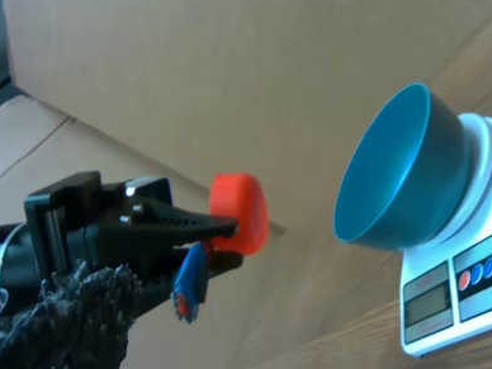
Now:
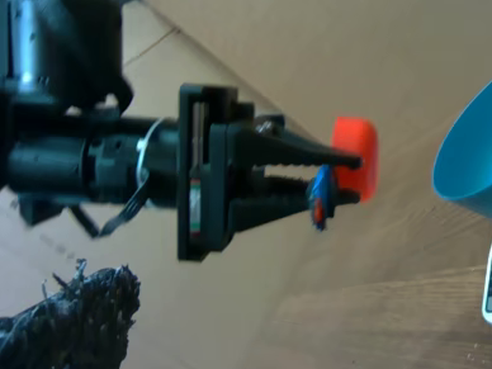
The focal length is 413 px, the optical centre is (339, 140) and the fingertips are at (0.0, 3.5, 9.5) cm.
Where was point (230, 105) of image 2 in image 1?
[90, 200]
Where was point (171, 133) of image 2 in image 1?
[30, 239]
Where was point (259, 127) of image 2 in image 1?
[125, 216]
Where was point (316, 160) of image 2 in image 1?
[190, 237]
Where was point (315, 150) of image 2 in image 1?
[186, 227]
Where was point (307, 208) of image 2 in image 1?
[171, 298]
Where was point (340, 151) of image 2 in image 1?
[215, 220]
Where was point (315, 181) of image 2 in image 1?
[183, 263]
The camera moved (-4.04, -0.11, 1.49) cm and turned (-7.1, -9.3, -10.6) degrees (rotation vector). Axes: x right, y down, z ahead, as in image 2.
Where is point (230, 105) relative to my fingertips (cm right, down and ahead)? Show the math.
Same point in image 1: (90, 200)
Lens distortion: small
Without the rotation = (90, 200) rotated by (7.1, 9.3, 10.6) degrees = (173, 109)
Parallax in x = 173 - 230 = -57 px
Pixels from centre = 173 - 339 = -166 px
Depth = (focal length · move right - pixels from centre · move ahead) / parallax = (413 · (-4.04) - (-166) · 1.49) / (-57) = (-1668.52 - (-247.34)) / (-57) = -1421.18 / (-57) = 24.9 cm
Right of the camera = (x - centre x) · depth / focal length = (230 - 339) · 24.9 / 413 = -6.6 cm
Down from the camera = (y - centre y) · depth / focal length = (105 - 140) · 24.9 / 413 = -2.1 cm
Offset = (right, down, depth) - fingertips = (-6.6, -2.1, 24.9) - (0.0, 3.5, 9.5) = (-6.6, -5.6, 15.4) cm
Would the fingertips close on that exact spot? no
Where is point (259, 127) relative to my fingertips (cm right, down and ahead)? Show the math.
Same point in image 1: (125, 216)
Lens distortion: small
Without the rotation = (125, 216) rotated by (7.1, 9.3, 10.6) degrees = (201, 129)
Parallax in x = 201 - 259 = -58 px
Pixels from centre = 201 - 339 = -138 px
Depth = (focal length · move right - pixels from centre · move ahead) / parallax = (413 · (-4.04) - (-138) · 1.49) / (-58) = (-1668.52 - (-205.62)) / (-58) = -1462.9 / (-58) = 25.2 cm
Right of the camera = (x - centre x) · depth / focal length = (259 - 339) · 25.2 / 413 = -4.9 cm
Down from the camera = (y - centre y) · depth / focal length = (127 - 140) · 25.2 / 413 = -0.8 cm
Offset = (right, down, depth) - fingertips = (-4.9, -0.8, 25.2) - (0.0, 3.5, 9.5) = (-4.9, -4.3, 15.7) cm
Would the fingertips close on that exact spot? no
